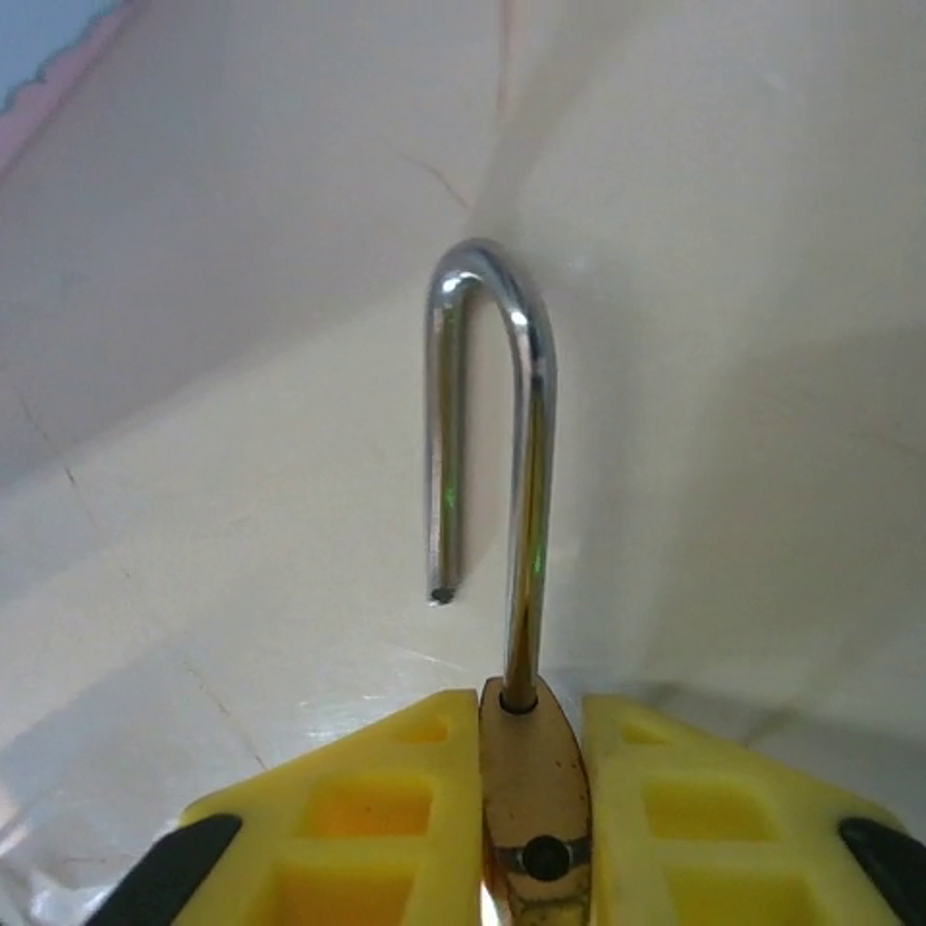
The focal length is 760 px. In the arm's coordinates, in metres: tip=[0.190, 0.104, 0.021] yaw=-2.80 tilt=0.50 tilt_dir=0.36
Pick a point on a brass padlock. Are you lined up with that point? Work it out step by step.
Brass padlock: at (533, 820)
Going straight down, the gripper lands at: (587, 666)
Offset right in the image ~ 0.007 m (as if seen from straight overhead; perspective puts the point's pixel left of the landing spot)
Offset up in the image ~ 0.005 m (as if seen from straight overhead; perspective puts the point's pixel below the landing spot)
Image right, in the arm's axes = (cos(yaw), sin(yaw)) = (cos(-2.80), sin(-2.80)) = (-0.942, -0.335)
Image up, in the arm's axes = (-sin(yaw), cos(yaw)) = (0.335, -0.942)
Move = offset right * image right + offset up * image up = 0.007 * (-0.942, -0.335) + 0.005 * (0.335, -0.942) = (-0.005, -0.007) m
Target = tip + move = (0.190, 0.104) + (-0.005, -0.007) = (0.185, 0.097) m
Length of the move = sqrt((-0.005)**2 + (-0.007)**2) = 0.009 m
Lined up (within 0.02 m)? 0.009 < 0.02, so yes
